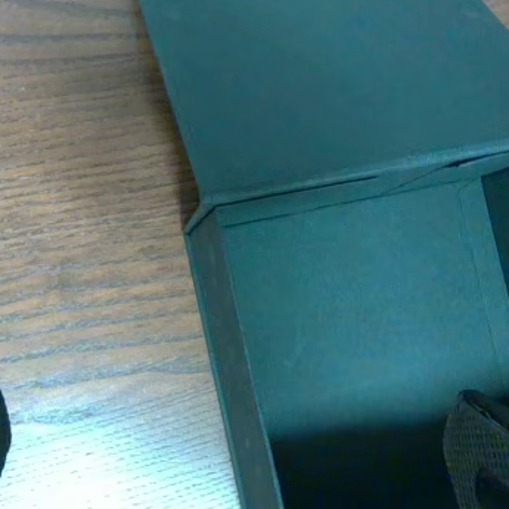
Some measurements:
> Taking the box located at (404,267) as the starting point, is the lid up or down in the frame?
Up.
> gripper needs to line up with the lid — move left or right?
Right.
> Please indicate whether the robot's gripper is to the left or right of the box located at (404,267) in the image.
Left.
